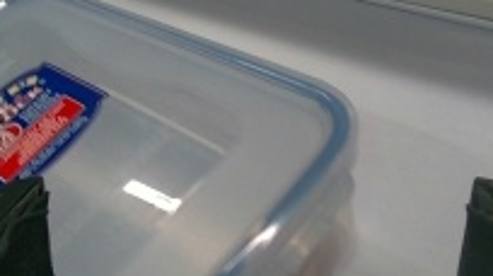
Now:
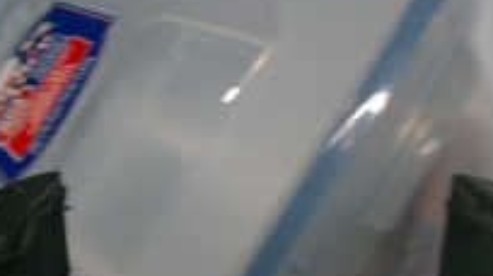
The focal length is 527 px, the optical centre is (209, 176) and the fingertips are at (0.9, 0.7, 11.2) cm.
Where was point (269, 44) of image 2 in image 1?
[228, 152]
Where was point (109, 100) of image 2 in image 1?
[95, 160]
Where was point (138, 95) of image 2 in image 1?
[122, 163]
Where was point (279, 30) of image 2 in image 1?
[236, 143]
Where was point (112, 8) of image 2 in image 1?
[102, 84]
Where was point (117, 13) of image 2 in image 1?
[107, 90]
